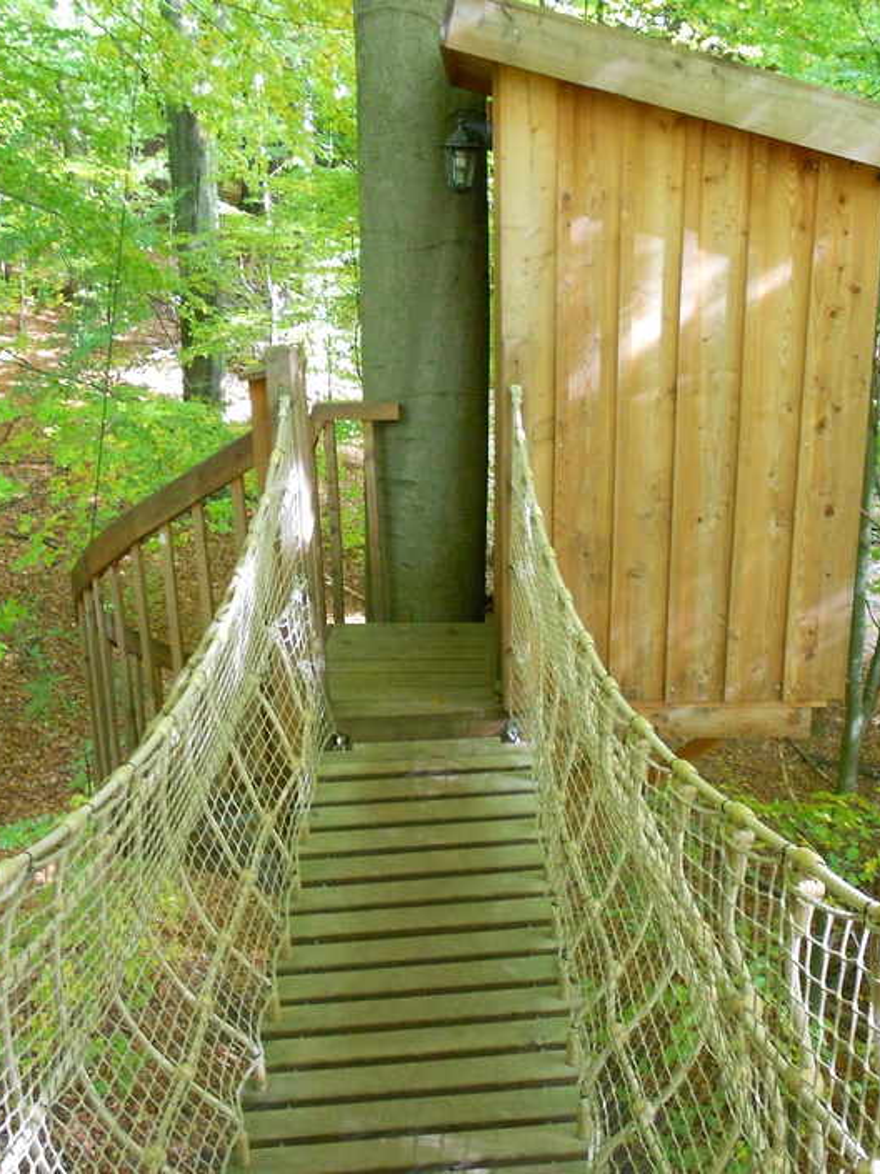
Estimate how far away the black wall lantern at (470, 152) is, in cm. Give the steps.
Endpoints: (484, 112), (451, 189)
True span ≈ 31.0 cm
Span in the image = √((484 - 451)² + (189 - 112)²) = 84 px
Focal length ≈ 1000 px
Distance = focal length · true span / span in the image = 1000 · 31.0 / 84 = 369.0 cm
